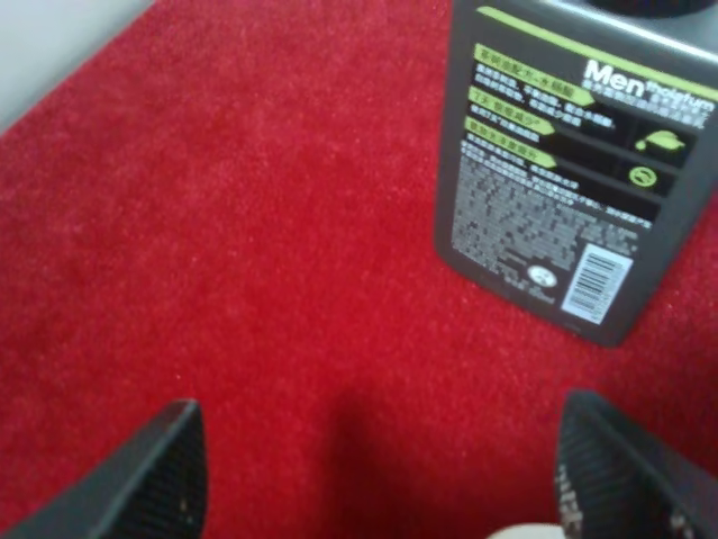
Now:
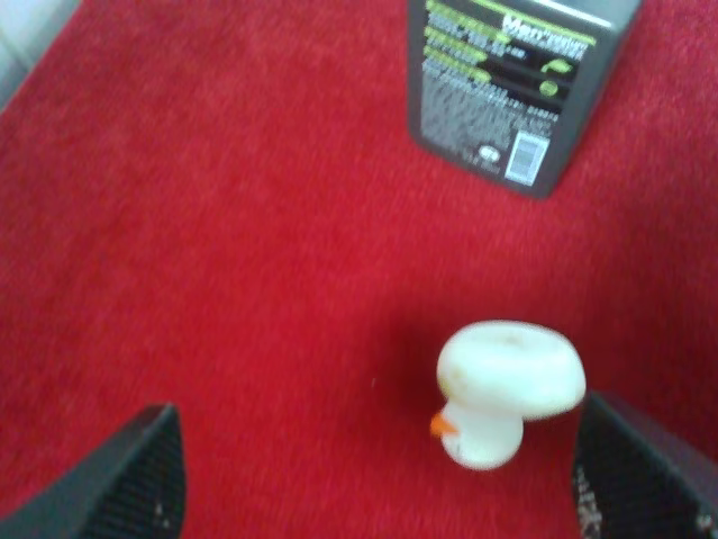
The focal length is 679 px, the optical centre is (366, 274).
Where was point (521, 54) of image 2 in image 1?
[608, 122]
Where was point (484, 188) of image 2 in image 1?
[532, 324]
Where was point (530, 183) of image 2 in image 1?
[598, 321]
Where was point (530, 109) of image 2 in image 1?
[610, 211]
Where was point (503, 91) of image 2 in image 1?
[572, 184]
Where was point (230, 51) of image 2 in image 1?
[227, 140]
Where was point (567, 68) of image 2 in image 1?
[676, 144]
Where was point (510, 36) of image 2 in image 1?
[594, 93]
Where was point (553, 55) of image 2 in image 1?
[657, 122]
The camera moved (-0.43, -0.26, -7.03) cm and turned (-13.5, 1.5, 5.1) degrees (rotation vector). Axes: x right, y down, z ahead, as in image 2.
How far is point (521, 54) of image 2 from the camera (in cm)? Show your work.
Same point in image 1: (608, 122)
Lens distortion: small
Without the rotation = (608, 122) rotated by (13.5, -1.5, -5.1) degrees = (586, -79)
Disparity in y = -79 - 54 = -133 px
Pixels from centre = -79 - 274 = -353 px
Depth = (focal length · move down - pixels from centre · move ahead) / disparity = (679 · (-0.26) - (-353) · (-7.03)) / (-133) = (-176.54 - 2481.59) / (-133) = -2658.13 / (-133) = 20.0 cm
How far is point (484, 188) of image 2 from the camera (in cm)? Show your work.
Same point in image 1: (532, 324)
Lens distortion: small
Without the rotation = (532, 324) rotated by (13.5, -1.5, -5.1) degrees = (512, 149)
Disparity in y = 149 - 188 = -39 px
Pixels from centre = 149 - 274 = -125 px
Depth = (focal length · move down - pixels from centre · move ahead) / disparity = (679 · (-0.26) - (-125) · (-7.03)) / (-39) = (-176.54 - 878.75) / (-39) = -1055.29 / (-39) = 27.1 cm
